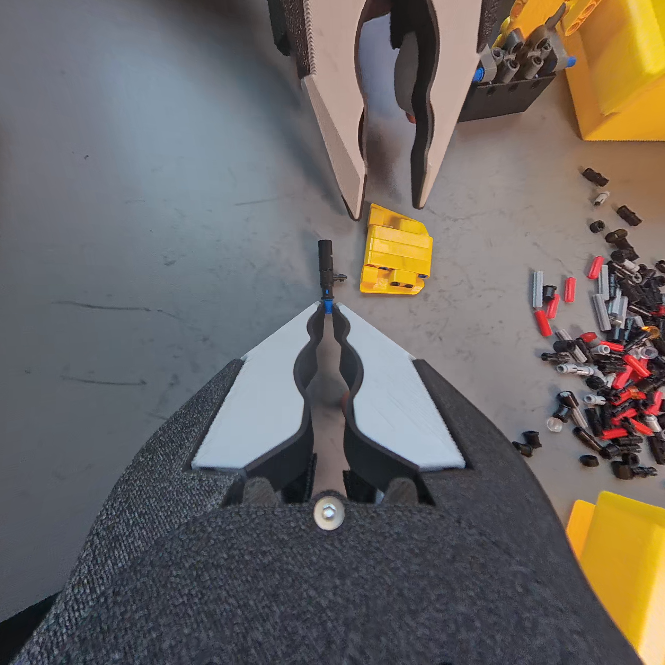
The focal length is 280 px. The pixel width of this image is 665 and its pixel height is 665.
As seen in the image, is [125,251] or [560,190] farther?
[560,190]

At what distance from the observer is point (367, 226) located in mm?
166

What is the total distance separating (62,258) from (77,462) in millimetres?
100

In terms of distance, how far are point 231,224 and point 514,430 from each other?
0.656 ft

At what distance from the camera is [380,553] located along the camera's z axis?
0.153 feet

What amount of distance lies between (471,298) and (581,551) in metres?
0.140

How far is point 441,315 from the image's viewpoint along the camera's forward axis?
0.543 ft

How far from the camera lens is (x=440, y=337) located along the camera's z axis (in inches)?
6.44

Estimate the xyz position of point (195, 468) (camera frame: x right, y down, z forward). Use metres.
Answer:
(-0.031, 0.031, 0.063)

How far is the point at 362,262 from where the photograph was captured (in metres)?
0.163

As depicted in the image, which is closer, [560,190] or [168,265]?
[168,265]

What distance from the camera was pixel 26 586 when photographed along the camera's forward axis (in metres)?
0.121

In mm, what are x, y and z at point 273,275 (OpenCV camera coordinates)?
(-33, -32, 155)

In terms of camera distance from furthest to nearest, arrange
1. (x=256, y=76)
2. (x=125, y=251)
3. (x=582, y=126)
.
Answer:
(x=582, y=126)
(x=256, y=76)
(x=125, y=251)

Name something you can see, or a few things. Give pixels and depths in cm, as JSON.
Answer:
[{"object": "grey table", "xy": [144, 215], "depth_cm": 15.0}, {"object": "yellow brick assembly", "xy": [396, 251], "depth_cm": 15.6}]

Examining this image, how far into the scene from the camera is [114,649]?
1.47 inches

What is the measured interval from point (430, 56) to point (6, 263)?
0.220 metres

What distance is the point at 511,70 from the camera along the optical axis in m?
0.157
